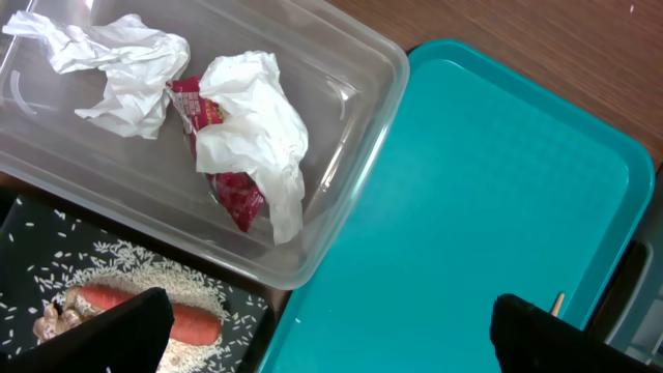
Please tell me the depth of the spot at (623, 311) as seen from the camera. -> 33.6 cm from the camera.
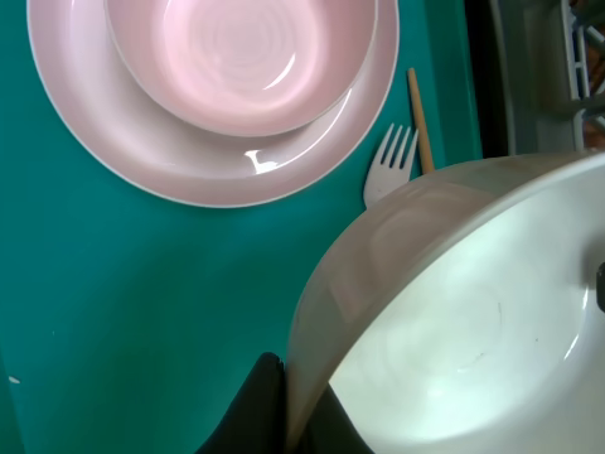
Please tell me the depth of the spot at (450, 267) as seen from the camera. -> 11.7 cm from the camera.
